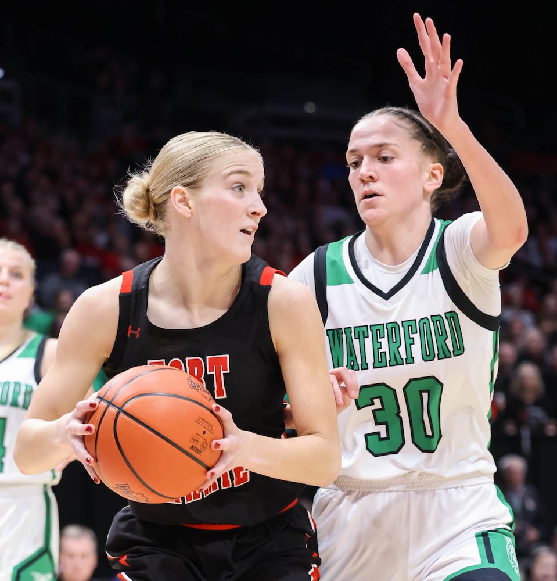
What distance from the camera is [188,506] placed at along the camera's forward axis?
258 cm

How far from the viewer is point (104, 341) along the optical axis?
8.71 ft

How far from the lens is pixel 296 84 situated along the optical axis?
16.7 metres

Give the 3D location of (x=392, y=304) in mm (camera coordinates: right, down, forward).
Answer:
(470, 59, 3379)

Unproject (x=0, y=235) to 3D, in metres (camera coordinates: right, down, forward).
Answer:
(-3.22, -0.63, 9.47)

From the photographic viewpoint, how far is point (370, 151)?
137 inches

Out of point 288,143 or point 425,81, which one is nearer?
point 425,81

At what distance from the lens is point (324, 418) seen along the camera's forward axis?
8.41ft

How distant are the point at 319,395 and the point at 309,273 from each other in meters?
1.06

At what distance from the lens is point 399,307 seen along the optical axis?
3.36m

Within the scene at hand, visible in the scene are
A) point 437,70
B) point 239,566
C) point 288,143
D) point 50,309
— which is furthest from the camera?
point 288,143

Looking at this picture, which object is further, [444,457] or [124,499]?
[124,499]

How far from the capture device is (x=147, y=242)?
10203 mm

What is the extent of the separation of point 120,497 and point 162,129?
857cm

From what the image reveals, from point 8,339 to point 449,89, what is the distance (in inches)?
117

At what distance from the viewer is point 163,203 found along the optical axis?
2807 mm

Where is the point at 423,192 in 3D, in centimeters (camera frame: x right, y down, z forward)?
(63, -43, 354)

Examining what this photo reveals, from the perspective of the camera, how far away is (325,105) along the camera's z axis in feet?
54.9

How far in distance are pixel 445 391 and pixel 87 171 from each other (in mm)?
9471

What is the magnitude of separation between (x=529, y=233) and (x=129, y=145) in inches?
259

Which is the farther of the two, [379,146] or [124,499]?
[124,499]

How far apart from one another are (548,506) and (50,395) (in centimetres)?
590

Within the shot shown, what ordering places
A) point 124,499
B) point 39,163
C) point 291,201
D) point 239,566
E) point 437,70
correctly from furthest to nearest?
1. point 291,201
2. point 39,163
3. point 124,499
4. point 437,70
5. point 239,566
